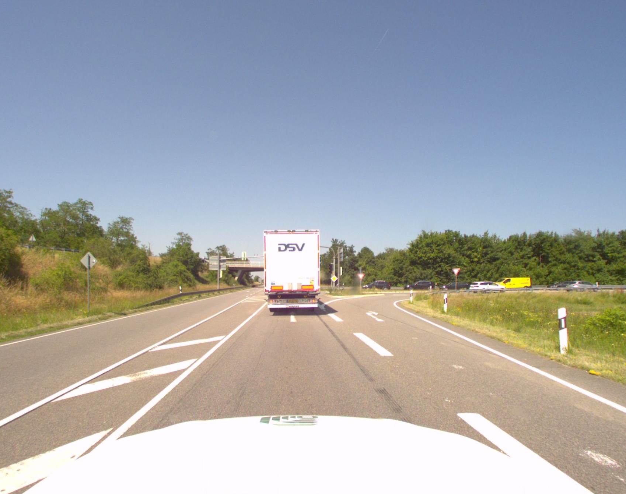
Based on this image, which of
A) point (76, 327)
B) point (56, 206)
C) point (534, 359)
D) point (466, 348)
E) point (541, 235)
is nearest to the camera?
point (534, 359)

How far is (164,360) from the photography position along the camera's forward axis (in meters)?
6.50

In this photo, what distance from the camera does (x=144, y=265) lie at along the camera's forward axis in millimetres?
36919

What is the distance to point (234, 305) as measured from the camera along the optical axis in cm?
2327

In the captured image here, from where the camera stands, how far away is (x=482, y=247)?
6276 centimetres

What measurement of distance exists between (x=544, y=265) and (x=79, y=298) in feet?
240

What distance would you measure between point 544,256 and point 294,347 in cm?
7309

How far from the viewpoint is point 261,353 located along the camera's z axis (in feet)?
23.9

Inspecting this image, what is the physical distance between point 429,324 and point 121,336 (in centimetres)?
997

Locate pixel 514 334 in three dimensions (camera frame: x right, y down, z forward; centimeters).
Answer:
(558, 246, 1031)

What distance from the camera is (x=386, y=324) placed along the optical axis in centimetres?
1235

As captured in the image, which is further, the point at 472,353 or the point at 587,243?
the point at 587,243

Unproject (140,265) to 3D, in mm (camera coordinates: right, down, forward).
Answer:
(-18574, 1972, 36817)

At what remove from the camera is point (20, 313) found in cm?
1579

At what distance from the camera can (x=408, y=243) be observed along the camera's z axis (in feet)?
215

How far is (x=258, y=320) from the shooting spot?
13.6 meters

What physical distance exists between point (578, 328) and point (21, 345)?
51.8ft

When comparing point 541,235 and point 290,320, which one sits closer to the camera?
point 290,320

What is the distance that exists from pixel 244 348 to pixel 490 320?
37.8ft

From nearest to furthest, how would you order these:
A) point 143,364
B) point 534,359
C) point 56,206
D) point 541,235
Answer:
point 143,364
point 534,359
point 56,206
point 541,235

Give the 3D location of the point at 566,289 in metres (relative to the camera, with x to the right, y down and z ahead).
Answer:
(29.42, 5.18, 44.24)

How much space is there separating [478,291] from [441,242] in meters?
21.8

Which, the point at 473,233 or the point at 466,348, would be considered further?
the point at 473,233
